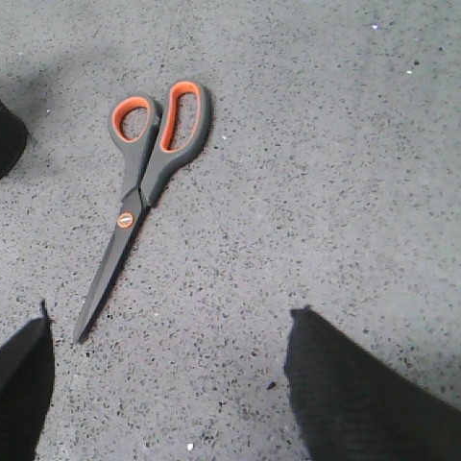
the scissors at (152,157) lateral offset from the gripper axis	left by 0.5 in
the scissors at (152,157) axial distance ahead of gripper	8.5 in
